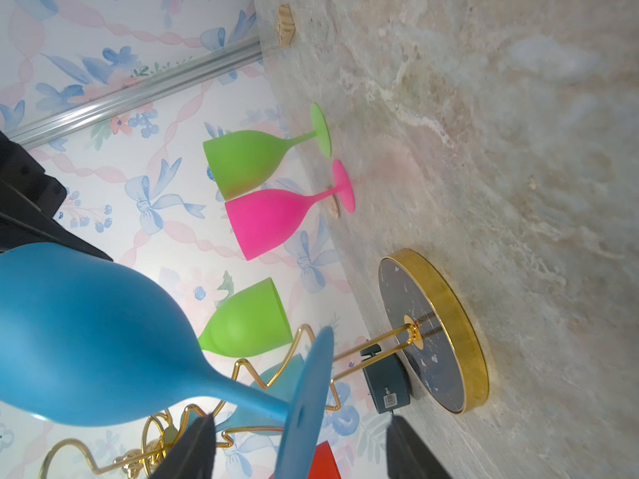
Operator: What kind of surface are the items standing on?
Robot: They are on a beige and grey counter with a marbled, stone-like pattern.
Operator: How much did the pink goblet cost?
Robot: The photo can't show what the pink goblet cost.
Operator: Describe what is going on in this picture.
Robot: The camera's view is turned sideways, and a blue stemmed glass is close to the camera by the gripper's fingers. Behind it is a gold-coloured wire rack on a round base, with colourful glasses around it. A green glass and a pink glass stand nearby, and a small dark box sits behind the rack.
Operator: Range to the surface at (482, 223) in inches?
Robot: 7.7
